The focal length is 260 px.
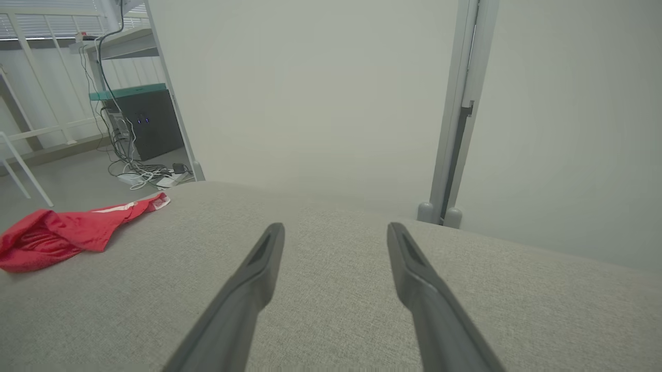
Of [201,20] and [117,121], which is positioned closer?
[201,20]

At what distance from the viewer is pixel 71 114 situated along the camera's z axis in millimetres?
2278

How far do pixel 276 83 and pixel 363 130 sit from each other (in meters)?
0.301

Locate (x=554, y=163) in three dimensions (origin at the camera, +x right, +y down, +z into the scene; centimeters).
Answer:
(47.1, -8.9, 51.7)

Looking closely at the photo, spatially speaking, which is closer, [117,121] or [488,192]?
[488,192]

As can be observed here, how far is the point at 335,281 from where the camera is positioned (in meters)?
0.278

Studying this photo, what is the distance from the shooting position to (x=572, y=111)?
1.532 ft

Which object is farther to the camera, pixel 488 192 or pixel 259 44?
pixel 259 44

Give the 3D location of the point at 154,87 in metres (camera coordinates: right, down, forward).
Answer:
(-1.322, -0.903, 1.914)

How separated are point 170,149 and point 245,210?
2.187m

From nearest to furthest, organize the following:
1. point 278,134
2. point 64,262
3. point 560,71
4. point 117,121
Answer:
point 64,262, point 560,71, point 278,134, point 117,121

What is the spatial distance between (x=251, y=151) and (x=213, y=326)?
0.942 m

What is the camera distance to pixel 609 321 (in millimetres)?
222

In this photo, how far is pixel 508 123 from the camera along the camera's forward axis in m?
0.528

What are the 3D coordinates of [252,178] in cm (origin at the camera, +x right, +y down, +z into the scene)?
(-30.0, -10.9, 100.4)

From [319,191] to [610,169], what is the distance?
2.317ft

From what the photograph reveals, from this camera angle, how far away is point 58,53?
2.143 meters

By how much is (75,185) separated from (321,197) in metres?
1.847

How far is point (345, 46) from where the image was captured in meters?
0.618

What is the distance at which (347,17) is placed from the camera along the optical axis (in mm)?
586

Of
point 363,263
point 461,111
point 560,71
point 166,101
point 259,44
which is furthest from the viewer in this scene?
point 166,101

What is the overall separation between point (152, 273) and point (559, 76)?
0.734 m

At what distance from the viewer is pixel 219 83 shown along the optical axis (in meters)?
0.858
